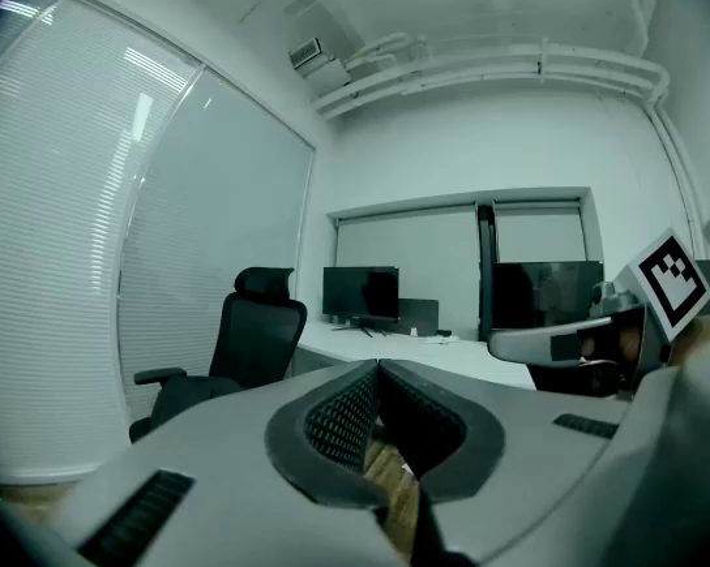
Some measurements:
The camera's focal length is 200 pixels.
Measured in 3D, the distance from the surface at column 400, row 330 to the surface at column 338, row 159 is 1.88m.
Seen from the camera, the surface at column 475, row 213 lies at a depth of 1.35m.
The z-distance from the camera to the surface at column 400, row 330 is 1.42m.
The surface at column 338, row 159 sits 1.95m from the camera.
The distance from the camera to the surface at column 418, row 344 is 1.14m.
Measured from the camera, the surface at column 367, row 125 is 1.81m away.
The surface at column 381, row 215 is at a depth of 1.80m.
The surface at column 235, row 240 appears at a camera distance of 1.22m.
